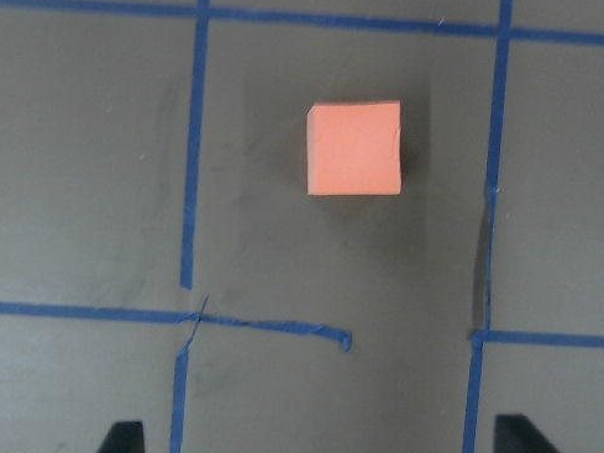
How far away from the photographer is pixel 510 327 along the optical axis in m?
0.475

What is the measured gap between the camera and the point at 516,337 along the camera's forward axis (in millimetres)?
476

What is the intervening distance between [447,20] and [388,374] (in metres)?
0.286

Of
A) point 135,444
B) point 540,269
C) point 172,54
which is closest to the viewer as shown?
point 135,444

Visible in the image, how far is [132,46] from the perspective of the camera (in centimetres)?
44.0

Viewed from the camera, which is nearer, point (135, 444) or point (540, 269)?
point (135, 444)

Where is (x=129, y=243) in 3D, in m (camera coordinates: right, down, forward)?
(-0.138, 0.014, 0.450)

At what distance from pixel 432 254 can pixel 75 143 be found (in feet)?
0.974

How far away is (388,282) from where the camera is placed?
0.466m

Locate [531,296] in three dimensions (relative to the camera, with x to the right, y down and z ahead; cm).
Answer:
(18.5, 5.7, 47.4)

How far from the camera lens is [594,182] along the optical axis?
0.471 meters

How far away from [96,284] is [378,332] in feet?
0.753

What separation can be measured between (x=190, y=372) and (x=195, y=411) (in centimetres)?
3.3

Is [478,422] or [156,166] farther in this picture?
[478,422]

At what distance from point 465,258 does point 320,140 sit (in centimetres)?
16.3

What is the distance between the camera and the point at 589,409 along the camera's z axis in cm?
48.3

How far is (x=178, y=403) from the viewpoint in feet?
1.513

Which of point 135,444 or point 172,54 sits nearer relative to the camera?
point 135,444

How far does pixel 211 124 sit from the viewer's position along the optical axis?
0.448m

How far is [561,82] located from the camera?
0.464 meters

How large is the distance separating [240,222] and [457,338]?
0.655 feet

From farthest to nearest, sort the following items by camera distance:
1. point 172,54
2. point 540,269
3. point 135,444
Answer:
1. point 540,269
2. point 172,54
3. point 135,444

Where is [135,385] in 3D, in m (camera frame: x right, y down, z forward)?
(-0.135, 0.129, 0.458)
